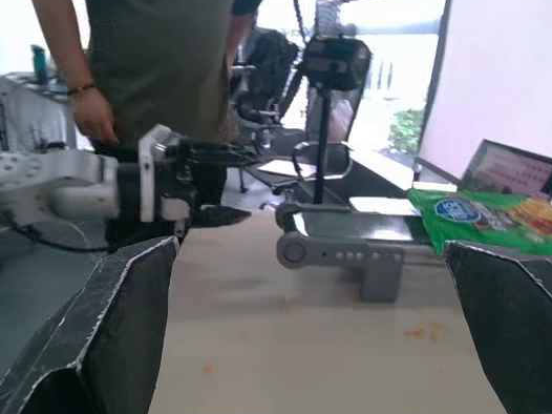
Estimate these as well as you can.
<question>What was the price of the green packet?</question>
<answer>The photo cannot show that.</answer>
<question>What's the camera depth reading for the person near (148, 38)? Roughly is fine.</question>
<answer>91 centimeters.</answer>
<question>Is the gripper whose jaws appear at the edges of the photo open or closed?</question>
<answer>The gripper is open, with its two dark jaws spread wide apart.</answer>
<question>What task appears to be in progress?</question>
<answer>Robotic equipment appears to be handling a packaged item at a small conveyor on a table.</answer>
<question>how far is it the spot at (103, 350) to the person near (148, 38)
Roughly is fine.</question>
<answer>97 centimeters.</answer>
<question>Need the camera-distance difference: the spot at (173, 20) minus the spot at (103, 350). Roughly is fine.</question>
<answer>85 centimeters.</answer>
